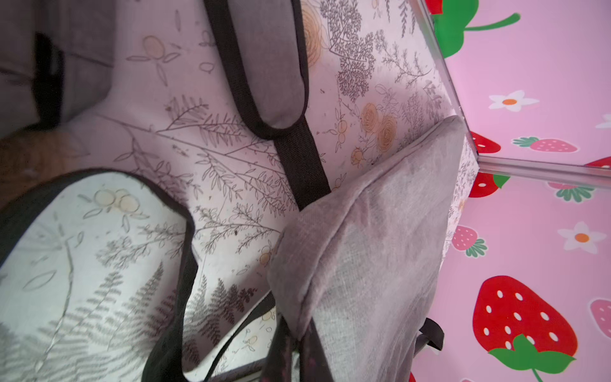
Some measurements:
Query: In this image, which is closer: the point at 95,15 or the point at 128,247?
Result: Pretty sure it's the point at 95,15.
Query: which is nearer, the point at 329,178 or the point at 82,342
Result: Looks like the point at 82,342.
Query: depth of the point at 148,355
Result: I'd say 14.1 cm.
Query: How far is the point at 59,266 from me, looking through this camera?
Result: It's 10.3 cm away.
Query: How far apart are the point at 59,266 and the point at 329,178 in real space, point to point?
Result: Best guess: 18.5 cm.
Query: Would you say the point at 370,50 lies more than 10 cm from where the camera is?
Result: Yes
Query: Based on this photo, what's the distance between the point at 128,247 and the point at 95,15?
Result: About 10.1 cm.
